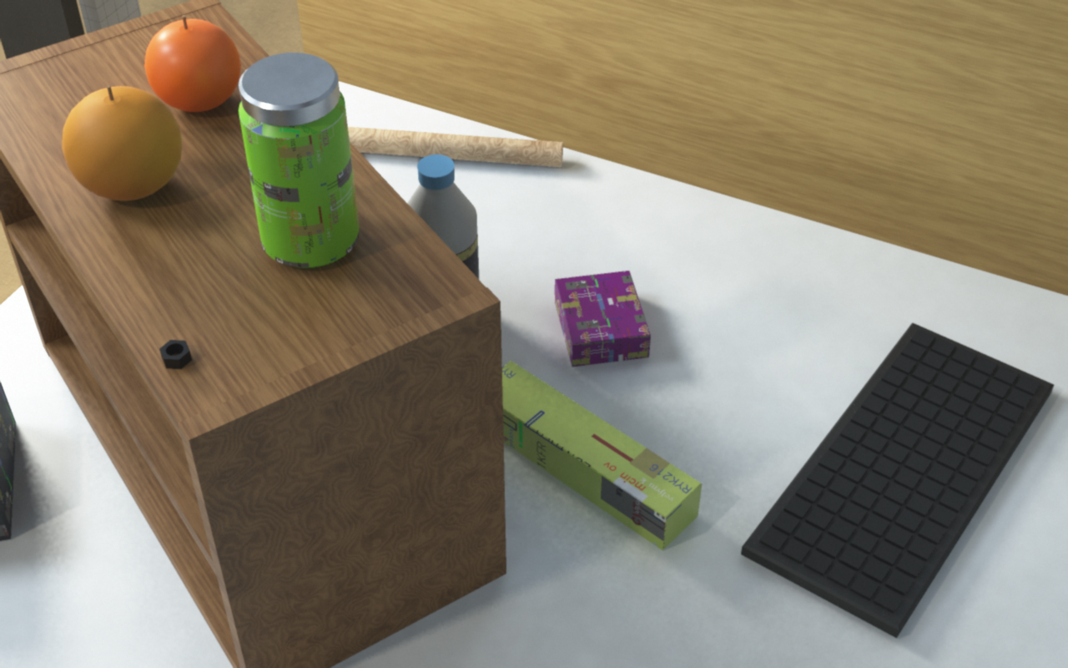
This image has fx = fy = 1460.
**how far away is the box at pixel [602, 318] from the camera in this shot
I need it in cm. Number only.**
126.0

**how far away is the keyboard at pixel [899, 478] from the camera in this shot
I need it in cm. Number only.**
114.7

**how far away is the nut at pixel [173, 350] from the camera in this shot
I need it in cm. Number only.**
87.0

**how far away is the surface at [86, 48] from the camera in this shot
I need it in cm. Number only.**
110.5

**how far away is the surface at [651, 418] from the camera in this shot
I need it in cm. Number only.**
121.5

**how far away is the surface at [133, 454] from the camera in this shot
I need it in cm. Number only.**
116.7

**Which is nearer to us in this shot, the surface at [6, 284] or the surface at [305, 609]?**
surface at [305, 609]

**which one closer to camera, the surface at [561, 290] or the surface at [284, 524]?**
surface at [284, 524]

